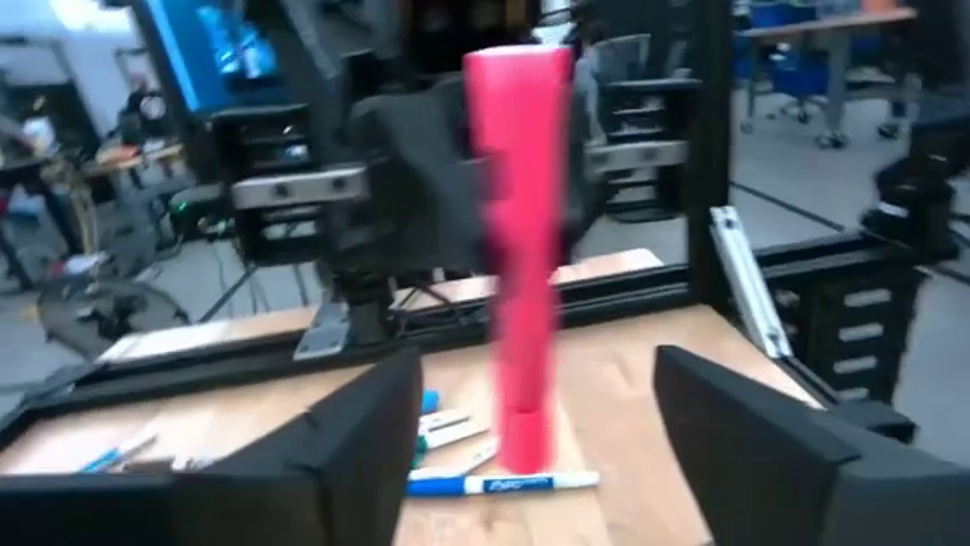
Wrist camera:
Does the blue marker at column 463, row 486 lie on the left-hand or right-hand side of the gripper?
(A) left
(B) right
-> (A)
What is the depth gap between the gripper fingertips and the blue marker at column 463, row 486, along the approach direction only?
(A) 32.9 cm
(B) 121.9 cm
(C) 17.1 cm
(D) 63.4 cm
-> (C)
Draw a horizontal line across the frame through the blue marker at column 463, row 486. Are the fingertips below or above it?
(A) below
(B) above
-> (B)
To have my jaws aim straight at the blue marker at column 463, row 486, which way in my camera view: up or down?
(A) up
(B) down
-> (B)
